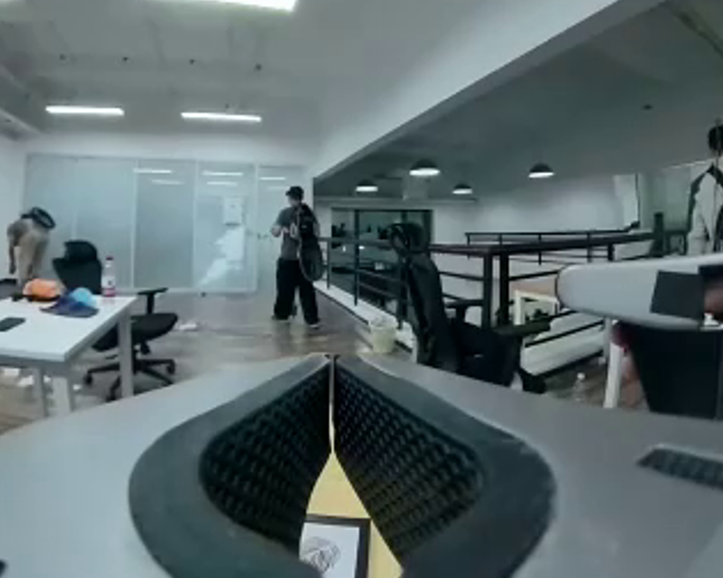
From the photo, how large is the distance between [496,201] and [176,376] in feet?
21.381

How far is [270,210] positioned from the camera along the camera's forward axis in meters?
5.990

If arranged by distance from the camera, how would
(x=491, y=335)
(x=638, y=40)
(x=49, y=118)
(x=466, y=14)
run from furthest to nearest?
1. (x=49, y=118)
2. (x=638, y=40)
3. (x=466, y=14)
4. (x=491, y=335)

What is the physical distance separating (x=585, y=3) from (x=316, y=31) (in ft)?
11.176

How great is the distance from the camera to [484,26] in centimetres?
187.9

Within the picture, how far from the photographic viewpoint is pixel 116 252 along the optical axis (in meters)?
5.112

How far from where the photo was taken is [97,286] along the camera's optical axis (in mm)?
2291

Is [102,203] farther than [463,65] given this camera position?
Yes

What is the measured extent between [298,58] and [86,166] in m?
4.145

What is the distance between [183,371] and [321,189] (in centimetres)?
442.1

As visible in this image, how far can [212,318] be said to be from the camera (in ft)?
13.795

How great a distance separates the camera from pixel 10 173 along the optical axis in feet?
12.842

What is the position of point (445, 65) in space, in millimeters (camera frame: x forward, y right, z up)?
(2350, 713, 1725)

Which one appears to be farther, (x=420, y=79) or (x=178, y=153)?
(x=178, y=153)

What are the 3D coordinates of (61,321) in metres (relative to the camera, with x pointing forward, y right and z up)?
(1.106, -1.133, -0.196)

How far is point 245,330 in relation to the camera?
12.591 feet

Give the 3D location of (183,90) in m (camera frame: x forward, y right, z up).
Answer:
(4.816, -3.087, 3.260)

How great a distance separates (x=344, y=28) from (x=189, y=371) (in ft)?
13.508

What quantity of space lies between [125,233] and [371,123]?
451.3 centimetres

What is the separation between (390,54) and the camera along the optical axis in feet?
10.194

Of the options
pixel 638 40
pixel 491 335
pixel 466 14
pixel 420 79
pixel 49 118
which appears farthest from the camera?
pixel 49 118

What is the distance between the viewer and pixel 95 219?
4.903 meters

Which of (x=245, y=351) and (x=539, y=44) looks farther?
(x=245, y=351)
